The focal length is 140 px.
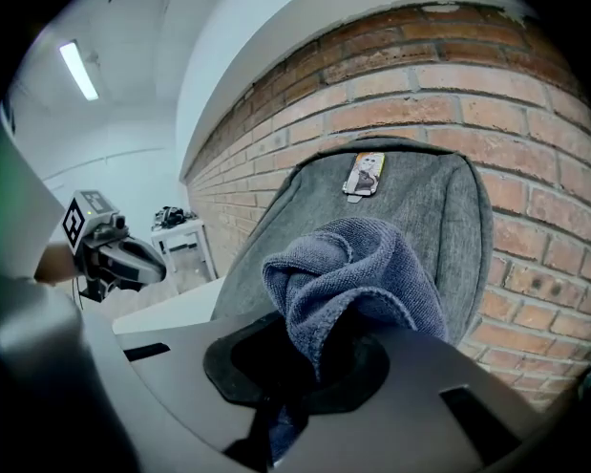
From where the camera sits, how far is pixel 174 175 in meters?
2.264

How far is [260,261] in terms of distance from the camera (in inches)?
6.97

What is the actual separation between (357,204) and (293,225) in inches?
3.26

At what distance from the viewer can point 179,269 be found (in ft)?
6.163

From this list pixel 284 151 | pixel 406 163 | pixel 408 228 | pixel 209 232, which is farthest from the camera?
pixel 209 232

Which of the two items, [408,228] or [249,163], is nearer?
[408,228]

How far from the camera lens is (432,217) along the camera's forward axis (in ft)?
0.267

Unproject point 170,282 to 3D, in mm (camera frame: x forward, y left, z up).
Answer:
(1300, 1400, -512)

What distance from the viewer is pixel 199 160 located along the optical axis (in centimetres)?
114.2

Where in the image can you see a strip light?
[78,70]

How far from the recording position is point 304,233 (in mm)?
165

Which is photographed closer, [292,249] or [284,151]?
[292,249]

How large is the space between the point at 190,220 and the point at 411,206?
2137 millimetres

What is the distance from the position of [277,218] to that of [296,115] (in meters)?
0.288

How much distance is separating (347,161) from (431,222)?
0.150 meters

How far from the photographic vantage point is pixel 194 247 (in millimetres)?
2677

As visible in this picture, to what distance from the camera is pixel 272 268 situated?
0.308ft

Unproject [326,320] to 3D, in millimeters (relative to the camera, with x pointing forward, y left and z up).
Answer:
(68, -16, -44)
